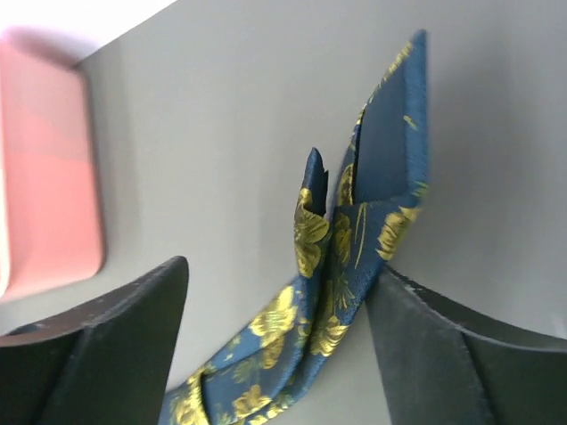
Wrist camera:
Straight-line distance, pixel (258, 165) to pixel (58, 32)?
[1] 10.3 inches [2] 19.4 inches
1
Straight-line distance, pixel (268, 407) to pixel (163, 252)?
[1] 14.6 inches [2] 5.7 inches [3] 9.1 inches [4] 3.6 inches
2
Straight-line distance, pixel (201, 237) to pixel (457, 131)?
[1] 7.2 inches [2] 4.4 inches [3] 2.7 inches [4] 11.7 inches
1
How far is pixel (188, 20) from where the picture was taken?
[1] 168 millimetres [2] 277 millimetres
2
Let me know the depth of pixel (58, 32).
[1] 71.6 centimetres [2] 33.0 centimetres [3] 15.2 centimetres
2
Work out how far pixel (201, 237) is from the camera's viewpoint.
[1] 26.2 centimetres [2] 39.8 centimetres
1
